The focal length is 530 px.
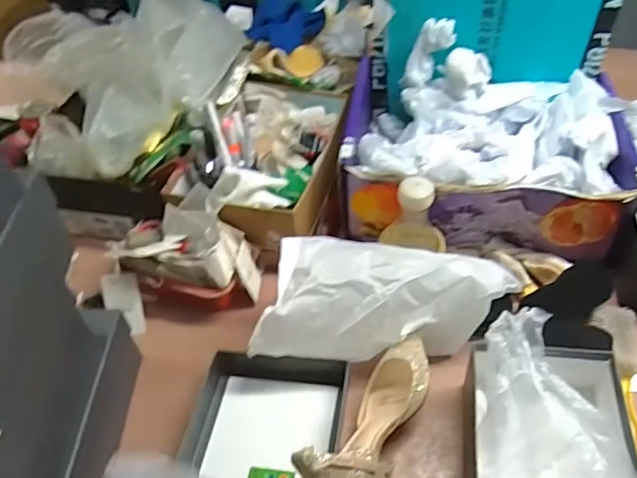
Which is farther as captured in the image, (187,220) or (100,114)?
(100,114)

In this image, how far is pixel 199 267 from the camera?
2.235 feet

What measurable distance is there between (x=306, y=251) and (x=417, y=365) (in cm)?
18.1

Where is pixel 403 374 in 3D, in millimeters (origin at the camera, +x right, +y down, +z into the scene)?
(101, 160, 611)

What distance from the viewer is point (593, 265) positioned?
0.720 meters

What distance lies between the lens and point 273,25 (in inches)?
40.41

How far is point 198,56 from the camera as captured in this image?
83.7 centimetres

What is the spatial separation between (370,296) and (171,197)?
325mm

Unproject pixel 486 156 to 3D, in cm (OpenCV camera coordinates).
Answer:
(23.4, -11.4, 73.0)

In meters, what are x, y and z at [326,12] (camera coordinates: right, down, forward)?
(0.022, -0.430, 1.074)

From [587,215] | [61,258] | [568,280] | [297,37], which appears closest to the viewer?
[61,258]

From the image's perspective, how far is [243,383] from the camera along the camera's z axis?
0.651 meters

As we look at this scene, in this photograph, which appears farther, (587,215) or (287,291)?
(587,215)

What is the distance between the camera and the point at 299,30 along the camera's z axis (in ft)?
3.388

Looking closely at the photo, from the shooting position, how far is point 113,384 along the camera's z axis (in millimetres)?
608

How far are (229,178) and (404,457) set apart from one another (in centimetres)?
41.9

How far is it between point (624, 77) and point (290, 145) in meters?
0.875

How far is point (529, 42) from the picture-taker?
0.803 m

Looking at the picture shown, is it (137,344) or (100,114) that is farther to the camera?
(100,114)

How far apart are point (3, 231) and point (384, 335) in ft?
1.207

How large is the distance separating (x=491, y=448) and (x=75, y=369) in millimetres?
413

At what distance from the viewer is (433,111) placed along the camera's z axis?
801mm

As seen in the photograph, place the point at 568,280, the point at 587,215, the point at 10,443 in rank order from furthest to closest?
the point at 568,280 → the point at 587,215 → the point at 10,443
